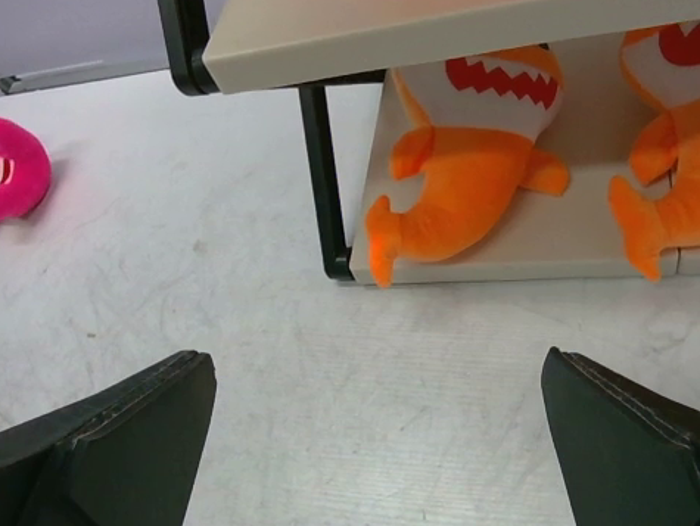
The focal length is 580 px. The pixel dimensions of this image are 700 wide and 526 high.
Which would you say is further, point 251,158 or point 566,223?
point 251,158

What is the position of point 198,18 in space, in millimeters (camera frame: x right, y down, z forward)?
(-77, -124, 301)

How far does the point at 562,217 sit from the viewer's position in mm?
398

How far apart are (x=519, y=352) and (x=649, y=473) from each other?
30.8 centimetres

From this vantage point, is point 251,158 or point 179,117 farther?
point 179,117

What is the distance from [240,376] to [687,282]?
1.093 feet

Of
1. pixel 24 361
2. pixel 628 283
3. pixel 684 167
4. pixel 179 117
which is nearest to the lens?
pixel 684 167

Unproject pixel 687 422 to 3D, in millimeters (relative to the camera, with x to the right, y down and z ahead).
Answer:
(54, 26, 89)

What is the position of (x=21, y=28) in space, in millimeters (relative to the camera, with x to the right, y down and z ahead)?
(-435, -311, 795)

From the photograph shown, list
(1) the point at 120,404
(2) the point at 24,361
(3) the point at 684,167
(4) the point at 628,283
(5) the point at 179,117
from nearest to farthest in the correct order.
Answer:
(1) the point at 120,404 → (3) the point at 684,167 → (4) the point at 628,283 → (2) the point at 24,361 → (5) the point at 179,117

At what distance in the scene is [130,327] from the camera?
537mm

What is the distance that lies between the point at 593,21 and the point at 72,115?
0.706 m

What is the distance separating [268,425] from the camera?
1.423 feet

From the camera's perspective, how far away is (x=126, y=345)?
0.528 metres

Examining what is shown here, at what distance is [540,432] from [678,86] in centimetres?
23.5

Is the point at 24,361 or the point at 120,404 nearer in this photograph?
the point at 120,404

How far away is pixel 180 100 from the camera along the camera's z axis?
0.688m

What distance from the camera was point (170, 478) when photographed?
120mm

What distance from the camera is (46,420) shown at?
96mm

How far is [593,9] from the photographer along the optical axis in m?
0.220

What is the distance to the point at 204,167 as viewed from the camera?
61.2 centimetres

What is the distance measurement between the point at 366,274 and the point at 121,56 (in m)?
0.554

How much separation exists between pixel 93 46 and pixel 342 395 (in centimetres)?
63.1
